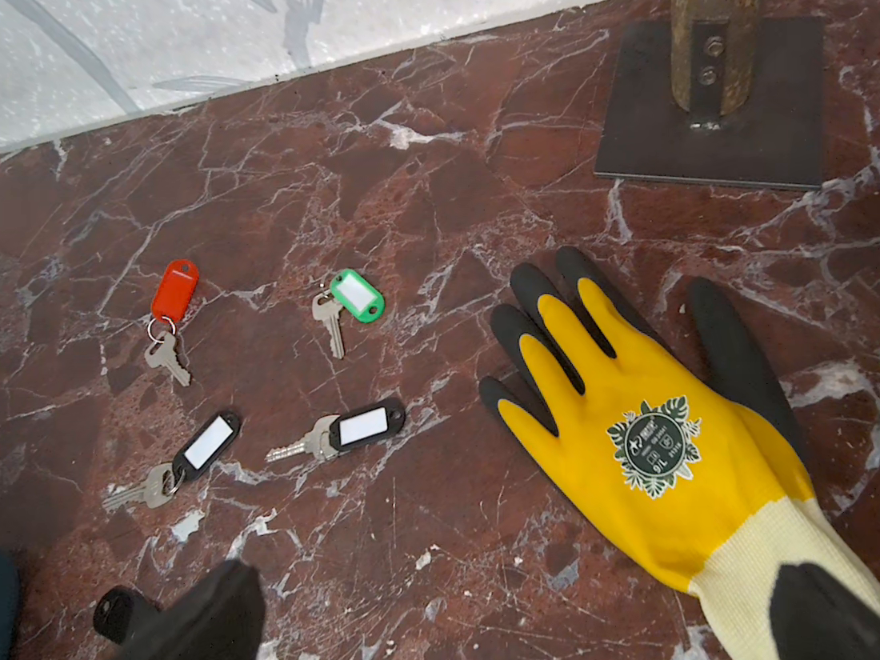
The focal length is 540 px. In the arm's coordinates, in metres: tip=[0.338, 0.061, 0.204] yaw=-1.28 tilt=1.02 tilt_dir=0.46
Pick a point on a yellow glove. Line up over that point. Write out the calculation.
Yellow glove: pixel (673, 463)
Going straight down, the gripper lands at: (620, 607)
Error right in the image ≈ 0.032 m
Error up in the image ≈ 0.056 m
Image right, in the arm's axes = (cos(yaw), sin(yaw)) = (cos(-1.28), sin(-1.28)) = (0.287, -0.958)
Image up, in the arm's axes = (-sin(yaw), cos(yaw)) = (0.958, 0.287)
Move = error right * image right + error up * image up = 0.032 * (0.287, -0.958) + 0.056 * (0.958, 0.287) = (0.063, -0.015) m
New position = tip + move = (0.338, 0.061) + (0.063, -0.015) = (0.401, 0.046) m
Length of the move = sqrt(0.063^2 + (-0.015)^2) = 0.065 m
Lined up to begin with (within 0.02 m)? 0.065 >= 0.02, so no
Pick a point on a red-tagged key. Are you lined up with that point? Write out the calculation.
Red-tagged key: pixel (177, 283)
Going straight down, the gripper lands at: (620, 607)
Error right in the image ≈ -0.315 m
Error up in the image ≈ 0.197 m
Image right, in the arm's axes = (cos(yaw), sin(yaw)) = (cos(-1.28), sin(-1.28)) = (0.287, -0.958)
Image up, in the arm's axes = (-sin(yaw), cos(yaw)) = (0.958, 0.287)
Move = error right * image right + error up * image up = -0.315 * (0.287, -0.958) + 0.197 * (0.958, 0.287) = (0.098, 0.358) m
New position = tip + move = (0.338, 0.061) + (0.098, 0.358) = (0.436, 0.419) m
Length of the move = sqrt(0.098^2 + 0.358^2) = 0.371 m
Lined up (within 0.02 m)? 0.371 >= 0.02, so no
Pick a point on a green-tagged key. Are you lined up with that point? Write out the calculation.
Green-tagged key: pixel (353, 290)
Going straight down, the gripper lands at: (620, 607)
Error right in the image ≈ -0.170 m
Error up in the image ≈ 0.180 m
Image right, in the arm's axes = (cos(yaw), sin(yaw)) = (cos(-1.28), sin(-1.28)) = (0.287, -0.958)
Image up, in the arm's axes = (-sin(yaw), cos(yaw)) = (0.958, 0.287)
Move = error right * image right + error up * image up = -0.170 * (0.287, -0.958) + 0.180 * (0.958, 0.287) = (0.124, 0.215) m
New position = tip + move = (0.338, 0.061) + (0.124, 0.215) = (0.462, 0.276) m
Length of the move = sqrt(0.124^2 + 0.215^2) = 0.248 m
Lined up (within 0.02 m)? 0.248 >= 0.02, so no
